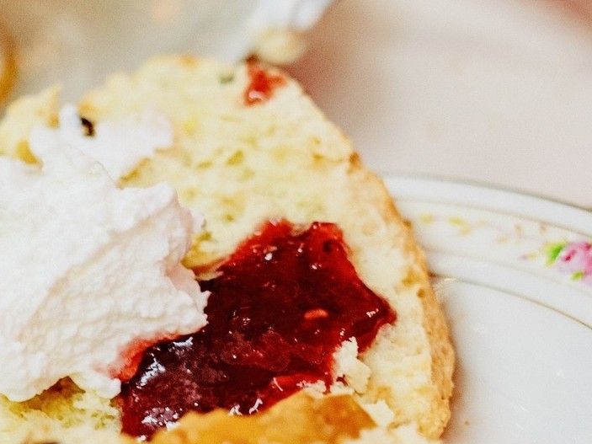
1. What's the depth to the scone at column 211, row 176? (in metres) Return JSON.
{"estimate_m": 0.231}
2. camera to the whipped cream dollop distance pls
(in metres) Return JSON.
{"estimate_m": 0.202}
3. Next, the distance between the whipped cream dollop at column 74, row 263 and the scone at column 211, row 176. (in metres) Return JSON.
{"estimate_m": 0.038}
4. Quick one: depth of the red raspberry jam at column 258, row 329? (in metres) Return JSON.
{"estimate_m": 0.210}
